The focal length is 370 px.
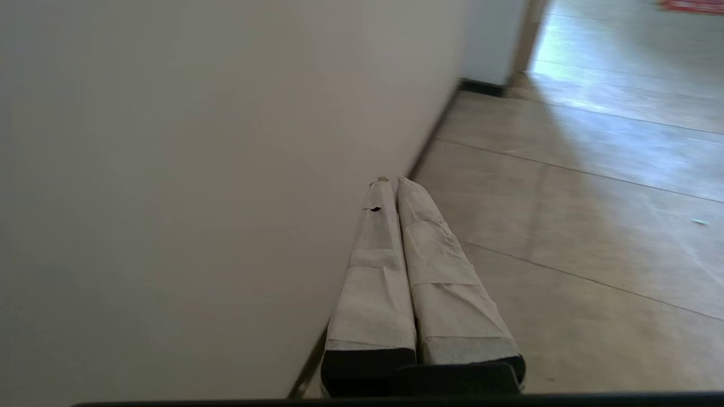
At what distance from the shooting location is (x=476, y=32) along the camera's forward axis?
52.10 inches

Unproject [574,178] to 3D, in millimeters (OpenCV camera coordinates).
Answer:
(631, -94, 1098)

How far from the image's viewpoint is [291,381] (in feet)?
2.206

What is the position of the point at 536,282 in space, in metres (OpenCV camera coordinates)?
(0.402, 0.170, 0.856)

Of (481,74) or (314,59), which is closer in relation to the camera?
(314,59)

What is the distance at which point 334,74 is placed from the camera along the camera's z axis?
0.511 metres

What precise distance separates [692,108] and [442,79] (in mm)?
968

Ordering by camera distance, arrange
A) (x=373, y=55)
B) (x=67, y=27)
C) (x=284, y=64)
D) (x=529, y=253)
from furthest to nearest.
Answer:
(x=529, y=253)
(x=373, y=55)
(x=284, y=64)
(x=67, y=27)

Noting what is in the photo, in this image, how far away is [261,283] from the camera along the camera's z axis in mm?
486

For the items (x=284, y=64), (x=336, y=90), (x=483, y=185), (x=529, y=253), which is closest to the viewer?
(x=284, y=64)

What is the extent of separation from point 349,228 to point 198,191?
0.424 metres

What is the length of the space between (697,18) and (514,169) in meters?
1.719

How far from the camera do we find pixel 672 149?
3.850ft

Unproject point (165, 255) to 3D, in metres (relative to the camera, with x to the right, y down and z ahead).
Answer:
(-0.175, 0.040, 0.325)

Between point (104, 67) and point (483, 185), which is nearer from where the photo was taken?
point (104, 67)

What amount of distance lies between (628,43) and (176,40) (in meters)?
2.123

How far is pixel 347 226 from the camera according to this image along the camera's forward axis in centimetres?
72.1

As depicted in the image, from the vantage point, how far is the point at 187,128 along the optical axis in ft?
1.004

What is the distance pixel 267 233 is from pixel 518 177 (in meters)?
0.880

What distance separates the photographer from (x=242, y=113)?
1.192 feet

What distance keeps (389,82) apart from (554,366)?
64.5 centimetres

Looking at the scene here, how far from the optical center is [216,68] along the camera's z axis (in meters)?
0.317

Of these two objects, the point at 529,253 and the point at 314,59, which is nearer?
the point at 314,59
